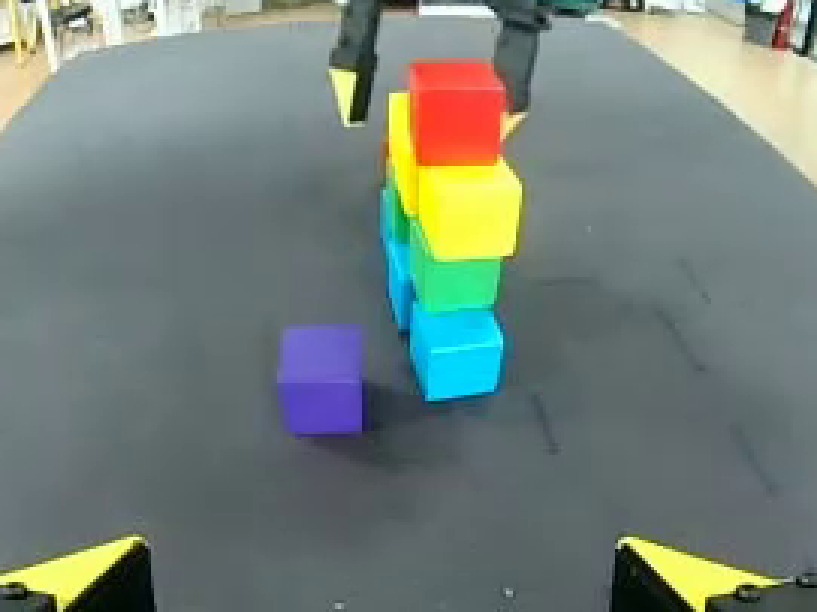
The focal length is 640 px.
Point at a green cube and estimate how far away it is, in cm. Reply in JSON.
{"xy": [441, 284], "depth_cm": 23.9}
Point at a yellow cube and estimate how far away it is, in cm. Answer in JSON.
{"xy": [468, 203], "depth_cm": 21.6}
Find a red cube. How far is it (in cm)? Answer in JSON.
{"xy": [456, 91], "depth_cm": 20.4}
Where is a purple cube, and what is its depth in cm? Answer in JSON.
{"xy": [321, 360], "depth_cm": 23.2}
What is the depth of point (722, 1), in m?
4.15
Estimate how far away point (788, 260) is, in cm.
34.0
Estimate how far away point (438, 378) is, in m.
0.25
